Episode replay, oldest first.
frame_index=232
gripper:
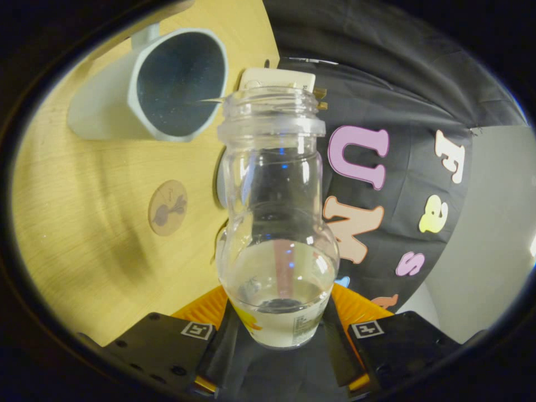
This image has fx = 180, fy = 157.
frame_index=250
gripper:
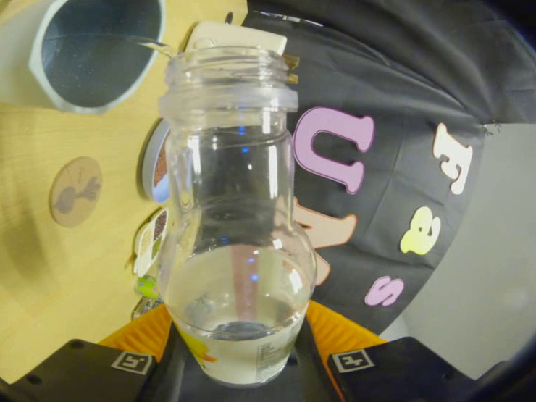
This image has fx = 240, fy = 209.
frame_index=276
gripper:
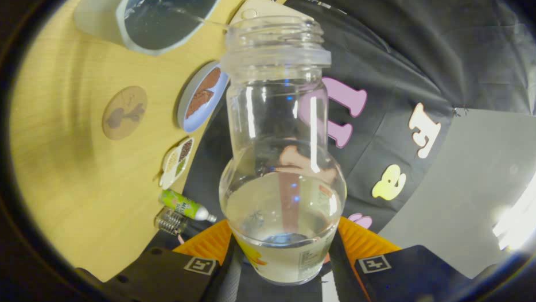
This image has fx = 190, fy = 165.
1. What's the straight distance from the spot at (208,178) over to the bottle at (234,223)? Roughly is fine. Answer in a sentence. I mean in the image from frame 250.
The estimated distance from the bottle at (234,223) to the spot at (208,178) is 19 millimetres.
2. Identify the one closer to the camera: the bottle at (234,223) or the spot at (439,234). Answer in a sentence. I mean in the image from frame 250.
Of the bottle at (234,223) and the spot at (439,234), nearest the camera position is the bottle at (234,223).
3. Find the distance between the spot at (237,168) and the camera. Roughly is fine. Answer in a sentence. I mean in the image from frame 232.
Relative to the camera, the spot at (237,168) sits at a depth of 74 millimetres.
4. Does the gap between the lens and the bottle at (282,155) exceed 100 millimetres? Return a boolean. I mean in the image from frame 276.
False
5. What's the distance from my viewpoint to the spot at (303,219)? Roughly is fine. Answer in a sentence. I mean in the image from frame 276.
From the look of it, the spot at (303,219) is 78 millimetres from the camera.
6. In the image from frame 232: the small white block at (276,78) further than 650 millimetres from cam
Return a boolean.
False
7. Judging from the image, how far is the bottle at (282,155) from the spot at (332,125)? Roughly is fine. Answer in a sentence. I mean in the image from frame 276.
The bottle at (282,155) and the spot at (332,125) are 820 millimetres apart.
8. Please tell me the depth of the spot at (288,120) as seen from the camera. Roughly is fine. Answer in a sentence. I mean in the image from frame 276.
The z-distance from the camera to the spot at (288,120) is 70 millimetres.
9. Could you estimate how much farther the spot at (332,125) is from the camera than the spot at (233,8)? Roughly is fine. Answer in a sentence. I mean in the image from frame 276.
The camera's distance to the spot at (332,125) is greater than its distance to the spot at (233,8) by 543 millimetres.
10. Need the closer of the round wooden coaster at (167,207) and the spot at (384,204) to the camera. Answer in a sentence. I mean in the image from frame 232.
Comparing the round wooden coaster at (167,207) and the spot at (384,204), the smaller distance from the camera belongs to the round wooden coaster at (167,207).
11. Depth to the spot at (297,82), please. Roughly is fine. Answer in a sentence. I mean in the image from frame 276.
The camera sees the spot at (297,82) at a depth of 64 millimetres.
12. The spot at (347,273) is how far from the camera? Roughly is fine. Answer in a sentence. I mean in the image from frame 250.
The scene depth at the spot at (347,273) is 926 millimetres.
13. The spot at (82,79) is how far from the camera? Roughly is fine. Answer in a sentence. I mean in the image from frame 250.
Seen from the camera, the spot at (82,79) lies at a depth of 90 millimetres.
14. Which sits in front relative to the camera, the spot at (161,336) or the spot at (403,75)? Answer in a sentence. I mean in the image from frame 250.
Comparing the spot at (161,336) with the spot at (403,75), the nearer to the camera is the spot at (161,336).
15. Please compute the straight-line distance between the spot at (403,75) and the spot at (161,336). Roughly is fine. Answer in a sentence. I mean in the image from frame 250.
The 3D distance between the spot at (403,75) and the spot at (161,336) comes to 1199 millimetres.
